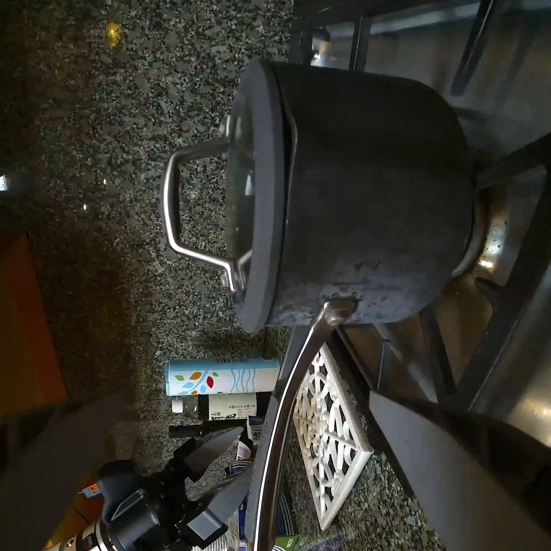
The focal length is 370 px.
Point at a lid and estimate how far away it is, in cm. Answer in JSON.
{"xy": [262, 186], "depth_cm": 14.8}
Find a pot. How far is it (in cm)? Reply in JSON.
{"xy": [370, 198], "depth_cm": 14.8}
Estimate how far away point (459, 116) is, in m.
0.19
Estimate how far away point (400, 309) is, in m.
0.19
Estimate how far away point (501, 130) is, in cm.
16.1
